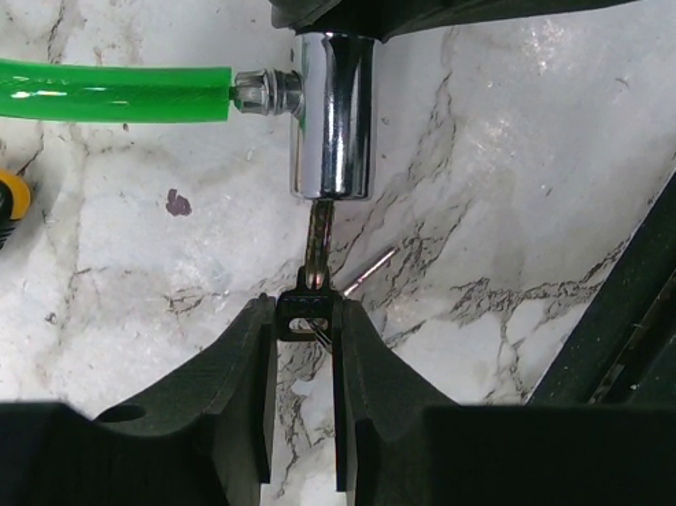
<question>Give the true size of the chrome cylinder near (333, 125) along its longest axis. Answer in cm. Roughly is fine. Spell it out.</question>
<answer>Four centimetres.</answer>
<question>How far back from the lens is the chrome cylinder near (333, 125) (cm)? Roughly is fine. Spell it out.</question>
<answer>Twelve centimetres.</answer>
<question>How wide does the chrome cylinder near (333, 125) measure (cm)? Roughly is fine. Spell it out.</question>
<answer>Two centimetres.</answer>
